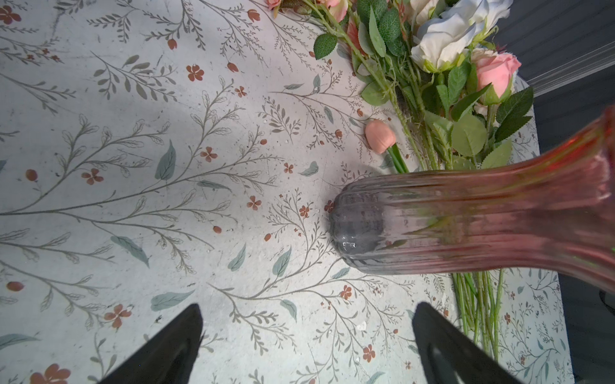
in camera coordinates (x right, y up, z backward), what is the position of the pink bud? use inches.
3.6, 2.8, -11.0

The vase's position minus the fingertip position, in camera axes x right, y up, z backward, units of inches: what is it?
4.6, 1.6, -0.8

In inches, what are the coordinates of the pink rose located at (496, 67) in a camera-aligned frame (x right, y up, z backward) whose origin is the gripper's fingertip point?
9.9, 8.1, -7.5

